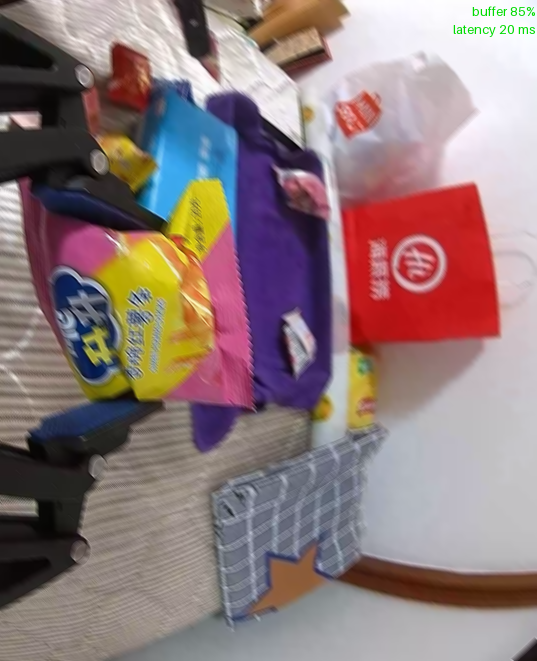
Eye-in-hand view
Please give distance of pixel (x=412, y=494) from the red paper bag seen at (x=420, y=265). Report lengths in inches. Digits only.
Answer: 16.0
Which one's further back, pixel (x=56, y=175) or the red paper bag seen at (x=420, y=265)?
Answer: red paper bag seen at (x=420, y=265)
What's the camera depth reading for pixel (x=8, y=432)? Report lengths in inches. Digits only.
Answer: 5.6
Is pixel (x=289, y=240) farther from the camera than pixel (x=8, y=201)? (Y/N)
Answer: Y
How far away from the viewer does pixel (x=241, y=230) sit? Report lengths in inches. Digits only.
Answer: 12.9
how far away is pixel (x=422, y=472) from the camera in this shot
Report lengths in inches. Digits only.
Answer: 18.5
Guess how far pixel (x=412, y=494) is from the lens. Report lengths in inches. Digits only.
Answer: 18.6
